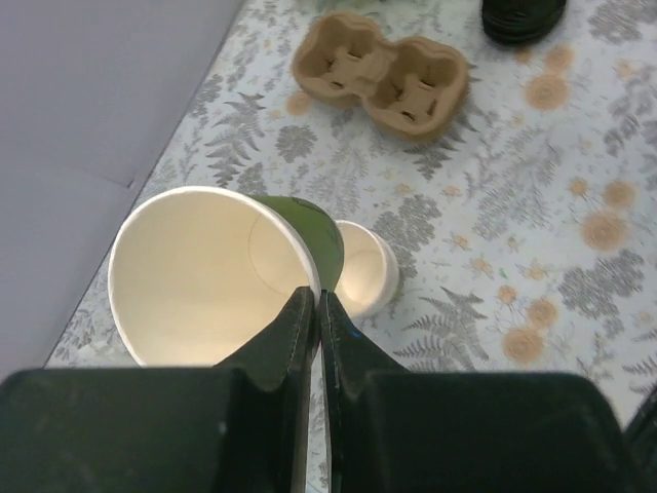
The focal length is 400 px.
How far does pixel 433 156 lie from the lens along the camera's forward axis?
497 mm

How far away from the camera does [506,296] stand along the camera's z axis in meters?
0.444

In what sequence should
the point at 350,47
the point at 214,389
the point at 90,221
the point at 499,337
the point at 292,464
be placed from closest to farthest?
the point at 214,389 < the point at 292,464 < the point at 499,337 < the point at 350,47 < the point at 90,221

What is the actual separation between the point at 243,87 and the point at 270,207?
0.525m

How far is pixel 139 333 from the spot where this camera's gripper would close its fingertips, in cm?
7.9

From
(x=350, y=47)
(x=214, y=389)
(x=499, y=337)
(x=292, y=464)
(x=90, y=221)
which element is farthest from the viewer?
(x=90, y=221)

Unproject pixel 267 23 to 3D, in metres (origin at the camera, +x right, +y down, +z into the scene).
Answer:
(-0.082, -0.353, 0.622)

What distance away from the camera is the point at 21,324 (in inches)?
24.99

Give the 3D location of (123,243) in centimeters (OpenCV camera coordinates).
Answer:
(-7.8, -0.2, 15.8)

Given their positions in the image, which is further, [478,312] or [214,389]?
[478,312]

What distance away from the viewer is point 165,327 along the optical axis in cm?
18.0

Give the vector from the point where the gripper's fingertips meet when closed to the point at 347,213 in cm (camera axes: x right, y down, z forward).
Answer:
(3.7, -6.6, 37.8)

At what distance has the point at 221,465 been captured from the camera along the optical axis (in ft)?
0.093

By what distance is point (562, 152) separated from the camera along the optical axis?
0.445 m

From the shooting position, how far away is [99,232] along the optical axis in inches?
26.23

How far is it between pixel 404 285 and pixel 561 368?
0.184 m

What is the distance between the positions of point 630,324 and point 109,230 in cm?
73.2

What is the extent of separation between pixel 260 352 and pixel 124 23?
61.2 centimetres

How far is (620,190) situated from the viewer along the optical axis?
16.52 inches

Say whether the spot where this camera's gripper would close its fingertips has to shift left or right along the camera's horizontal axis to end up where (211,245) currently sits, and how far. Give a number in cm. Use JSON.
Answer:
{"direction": "left", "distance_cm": 5.3}

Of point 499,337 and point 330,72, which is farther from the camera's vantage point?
point 330,72

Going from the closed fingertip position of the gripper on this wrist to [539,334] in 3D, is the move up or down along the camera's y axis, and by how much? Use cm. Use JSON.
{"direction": "down", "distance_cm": 7.2}

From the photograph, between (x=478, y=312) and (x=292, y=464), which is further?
(x=478, y=312)

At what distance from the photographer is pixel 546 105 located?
1.502ft

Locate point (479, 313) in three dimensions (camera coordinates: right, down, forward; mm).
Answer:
(179, 71, 451)

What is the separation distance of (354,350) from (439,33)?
546 mm

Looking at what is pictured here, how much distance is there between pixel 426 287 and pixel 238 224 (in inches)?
12.61
